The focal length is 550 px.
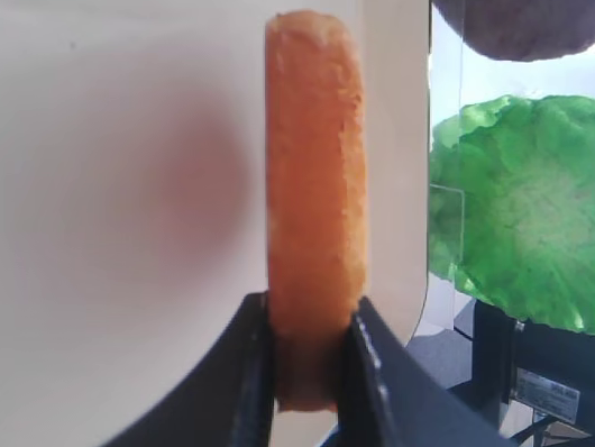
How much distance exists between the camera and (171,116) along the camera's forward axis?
155mm

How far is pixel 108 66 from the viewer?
0.450ft

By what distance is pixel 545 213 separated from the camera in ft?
0.867

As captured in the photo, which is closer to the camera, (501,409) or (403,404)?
(403,404)

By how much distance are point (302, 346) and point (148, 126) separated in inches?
3.19

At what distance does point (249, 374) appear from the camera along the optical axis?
86 millimetres

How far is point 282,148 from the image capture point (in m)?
0.094

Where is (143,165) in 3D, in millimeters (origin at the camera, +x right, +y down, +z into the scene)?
(-43, -16, 152)

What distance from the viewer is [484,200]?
275 millimetres

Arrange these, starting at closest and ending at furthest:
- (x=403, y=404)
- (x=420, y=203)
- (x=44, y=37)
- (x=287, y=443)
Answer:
(x=403, y=404)
(x=44, y=37)
(x=287, y=443)
(x=420, y=203)

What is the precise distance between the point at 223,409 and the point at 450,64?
19.3cm

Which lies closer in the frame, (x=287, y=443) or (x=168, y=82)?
(x=168, y=82)

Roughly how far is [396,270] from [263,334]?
176 millimetres

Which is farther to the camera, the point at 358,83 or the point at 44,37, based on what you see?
the point at 44,37

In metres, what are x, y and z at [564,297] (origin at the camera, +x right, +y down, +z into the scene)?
(0.133, 0.036, 0.277)

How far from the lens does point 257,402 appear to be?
0.289 ft

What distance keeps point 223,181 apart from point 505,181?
0.154m

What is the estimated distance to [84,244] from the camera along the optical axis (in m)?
0.146

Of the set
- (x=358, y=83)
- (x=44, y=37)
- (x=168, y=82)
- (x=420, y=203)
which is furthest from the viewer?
(x=420, y=203)

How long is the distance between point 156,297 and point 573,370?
39.7 cm

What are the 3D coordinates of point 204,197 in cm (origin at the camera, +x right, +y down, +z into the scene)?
(-2.9, -0.8, 17.2)

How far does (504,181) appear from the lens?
0.266 m

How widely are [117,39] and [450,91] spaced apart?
15.3cm
